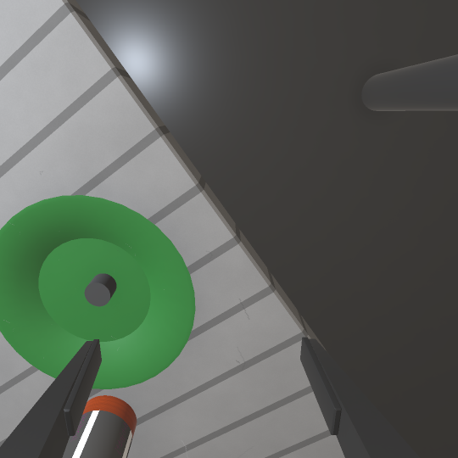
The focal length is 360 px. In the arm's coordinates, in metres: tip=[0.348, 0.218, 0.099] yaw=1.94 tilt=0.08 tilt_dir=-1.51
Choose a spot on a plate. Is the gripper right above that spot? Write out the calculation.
Plate: pixel (58, 272)
Going straight down, the gripper lands at: (209, 259)
Error right in the image ≈ -0.103 m
Error up in the image ≈ -0.009 m
Image right, in the arm's axes = (cos(yaw), sin(yaw)) = (cos(1.94), sin(1.94)) = (-0.361, 0.933)
Image up, in the arm's axes = (-sin(yaw), cos(yaw)) = (-0.933, -0.361)
Move = error right · image right + error up · image up = -0.103 · (-0.361, 0.933) + (-0.009) · (-0.933, -0.361) = (0.046, -0.093) m
New position = tip + move = (0.348, 0.218) + (0.046, -0.093) = (0.394, 0.125) m
Length of the move = √(0.046² + (-0.093)²) = 0.104 m
Lined up (within 0.02 m)? 0.104 ≥ 0.02, so no
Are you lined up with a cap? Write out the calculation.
Cap: pixel (100, 289)
Going straight down, the gripper lands at: (209, 259)
Error right in the image ≈ -0.069 m
Error up in the image ≈ -0.014 m
Image right, in the arm's axes = (cos(yaw), sin(yaw)) = (cos(1.94), sin(1.94)) = (-0.361, 0.933)
Image up, in the arm's axes = (-sin(yaw), cos(yaw)) = (-0.933, -0.361)
Move = error right · image right + error up · image up = -0.069 · (-0.361, 0.933) + (-0.014) · (-0.933, -0.361) = (0.038, -0.059) m
New position = tip + move = (0.348, 0.218) + (0.038, -0.059) = (0.386, 0.159) m
Length of the move = √(0.038² + (-0.059)²) = 0.070 m
Lined up (within 0.02 m)? 0.070 ≥ 0.02, so no
